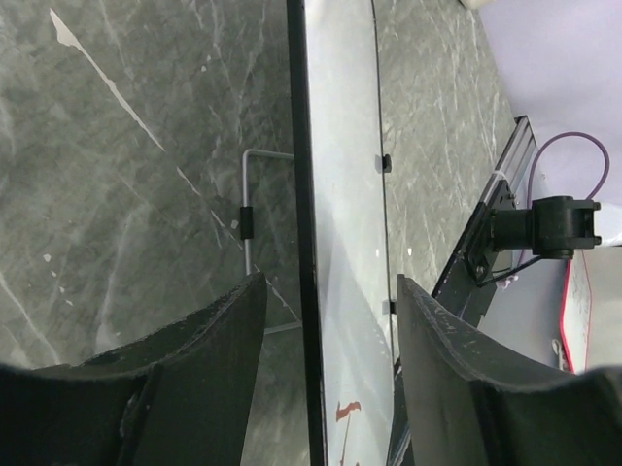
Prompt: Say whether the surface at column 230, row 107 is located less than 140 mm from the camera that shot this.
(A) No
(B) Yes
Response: A

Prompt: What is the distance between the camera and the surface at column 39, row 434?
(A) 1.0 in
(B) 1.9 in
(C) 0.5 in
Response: B

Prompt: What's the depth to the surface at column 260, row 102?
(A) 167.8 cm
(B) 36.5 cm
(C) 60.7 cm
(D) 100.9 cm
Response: B

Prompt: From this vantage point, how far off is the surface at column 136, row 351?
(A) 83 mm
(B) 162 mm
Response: A

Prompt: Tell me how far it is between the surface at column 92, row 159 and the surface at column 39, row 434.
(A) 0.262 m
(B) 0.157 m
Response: A

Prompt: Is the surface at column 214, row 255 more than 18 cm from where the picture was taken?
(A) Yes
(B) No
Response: A

